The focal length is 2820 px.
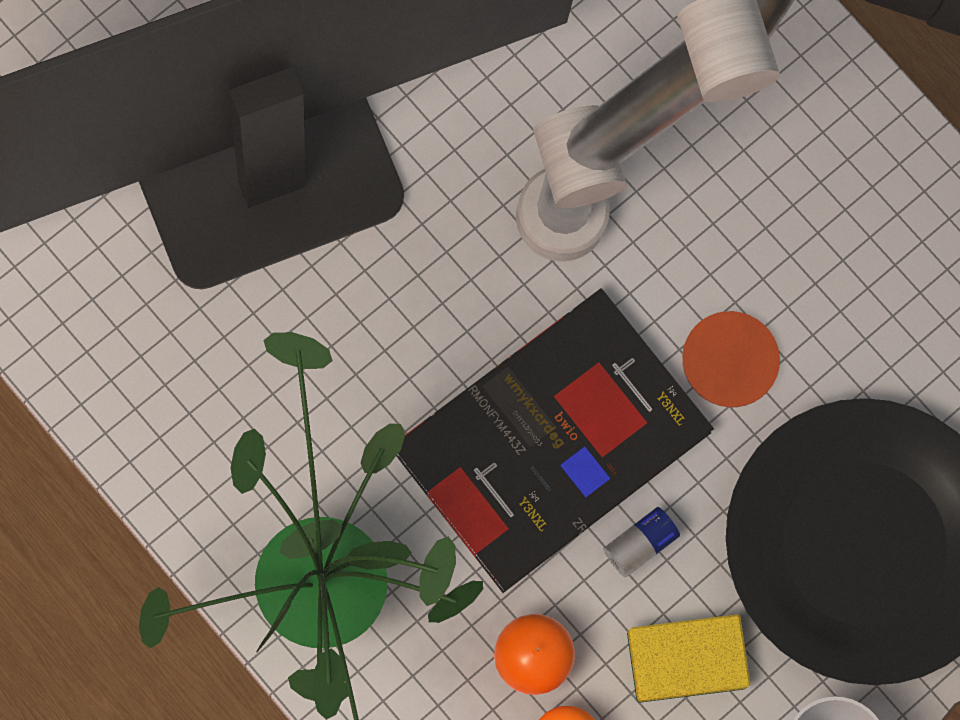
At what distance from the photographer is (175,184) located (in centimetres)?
253.4

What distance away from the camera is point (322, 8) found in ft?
7.153

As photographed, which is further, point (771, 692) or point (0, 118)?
point (771, 692)

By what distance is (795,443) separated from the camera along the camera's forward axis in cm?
250.6

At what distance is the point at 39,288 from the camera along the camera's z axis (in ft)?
8.257

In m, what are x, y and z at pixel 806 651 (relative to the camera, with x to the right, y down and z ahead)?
(0.285, 0.255, 2.463)

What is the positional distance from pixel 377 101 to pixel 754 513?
1.665 feet

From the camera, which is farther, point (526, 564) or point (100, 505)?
point (100, 505)

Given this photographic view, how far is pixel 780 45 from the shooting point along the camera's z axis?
8.547ft

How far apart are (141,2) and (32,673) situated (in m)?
0.957

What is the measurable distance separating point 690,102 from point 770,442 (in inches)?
16.03

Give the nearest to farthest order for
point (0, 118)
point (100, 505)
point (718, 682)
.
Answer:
point (0, 118) < point (718, 682) < point (100, 505)

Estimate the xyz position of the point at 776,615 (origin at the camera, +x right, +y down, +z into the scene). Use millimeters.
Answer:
(260, 224, 2473)

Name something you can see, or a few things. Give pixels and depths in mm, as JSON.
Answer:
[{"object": "battery", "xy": [641, 542], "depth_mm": 2463}, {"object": "coaster", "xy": [731, 359], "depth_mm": 2533}]

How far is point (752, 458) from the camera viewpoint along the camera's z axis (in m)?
2.493

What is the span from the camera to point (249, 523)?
97.68 inches

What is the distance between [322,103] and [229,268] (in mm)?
195

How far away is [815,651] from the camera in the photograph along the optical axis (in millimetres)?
2466
